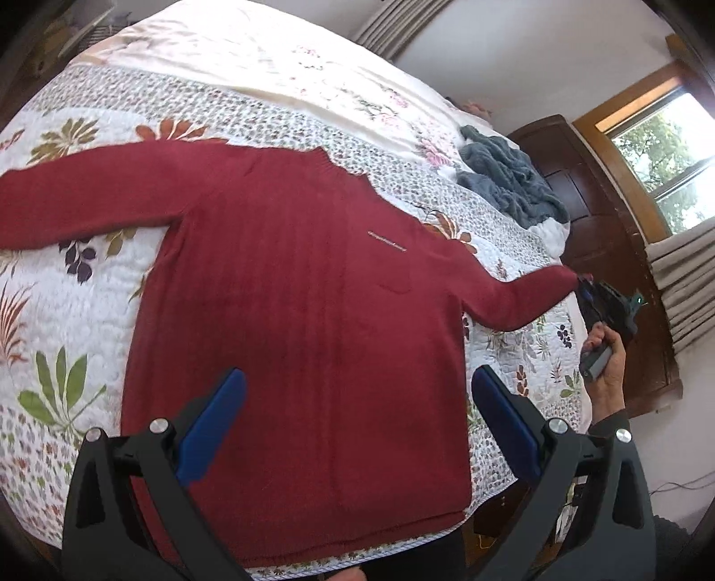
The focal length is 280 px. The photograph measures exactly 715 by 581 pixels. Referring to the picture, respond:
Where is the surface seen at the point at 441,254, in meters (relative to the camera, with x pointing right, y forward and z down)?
(0.166, 0.529, -0.080)

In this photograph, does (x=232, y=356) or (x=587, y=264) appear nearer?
(x=232, y=356)

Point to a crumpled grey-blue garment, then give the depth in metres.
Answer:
(510, 178), 0.936 metres

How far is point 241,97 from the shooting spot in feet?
1.374

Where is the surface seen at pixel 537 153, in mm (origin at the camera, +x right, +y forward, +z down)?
(1123, 1288, -883)

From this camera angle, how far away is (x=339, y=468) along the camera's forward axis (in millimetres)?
263

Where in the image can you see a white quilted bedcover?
(90, 277)

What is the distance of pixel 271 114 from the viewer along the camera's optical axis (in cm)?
44.4

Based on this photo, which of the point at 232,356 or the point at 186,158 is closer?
the point at 232,356

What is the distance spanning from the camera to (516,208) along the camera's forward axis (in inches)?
35.57

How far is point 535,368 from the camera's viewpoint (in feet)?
2.083

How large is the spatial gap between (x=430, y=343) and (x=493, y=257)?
0.405m

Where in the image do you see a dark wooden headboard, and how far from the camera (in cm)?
[577, 196], 107.3 cm

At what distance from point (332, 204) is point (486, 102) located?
7.069ft

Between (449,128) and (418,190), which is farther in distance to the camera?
(449,128)

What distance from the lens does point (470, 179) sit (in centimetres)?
75.6

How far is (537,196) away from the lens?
97.6 cm

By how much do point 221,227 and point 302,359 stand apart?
182 millimetres

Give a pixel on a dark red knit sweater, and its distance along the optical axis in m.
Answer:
(295, 322), 0.305 m

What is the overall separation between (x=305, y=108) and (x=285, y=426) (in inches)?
24.29

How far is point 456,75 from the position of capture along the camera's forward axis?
1.443m
